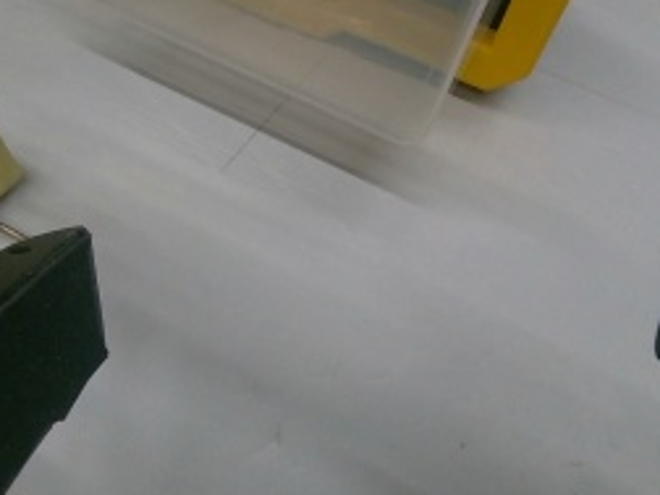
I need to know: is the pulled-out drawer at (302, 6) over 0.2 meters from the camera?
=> nope
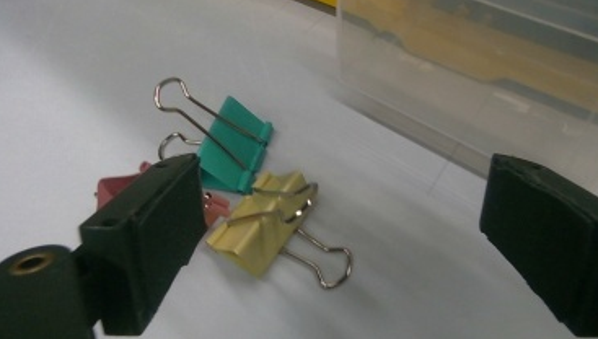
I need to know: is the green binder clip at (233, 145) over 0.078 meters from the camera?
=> yep
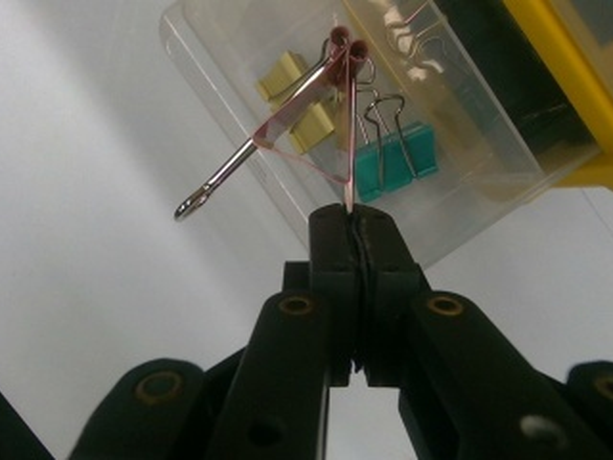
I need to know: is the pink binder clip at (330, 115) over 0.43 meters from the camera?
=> nope
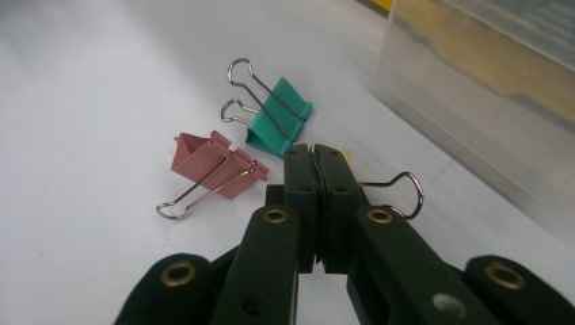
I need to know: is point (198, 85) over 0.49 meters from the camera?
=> nope
